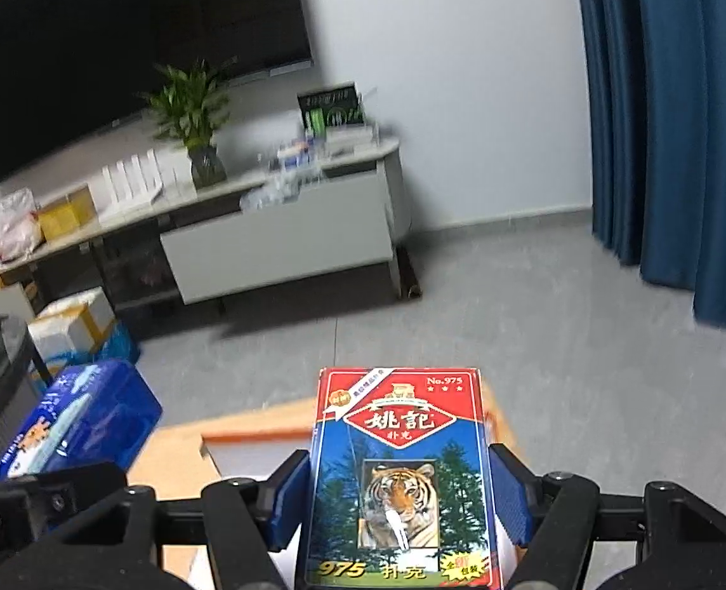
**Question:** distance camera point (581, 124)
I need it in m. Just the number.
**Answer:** 1.48

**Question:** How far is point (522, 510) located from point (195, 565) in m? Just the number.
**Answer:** 0.30

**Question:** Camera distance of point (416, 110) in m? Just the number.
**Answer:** 1.50

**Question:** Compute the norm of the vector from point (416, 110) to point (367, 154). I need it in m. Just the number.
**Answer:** 0.37

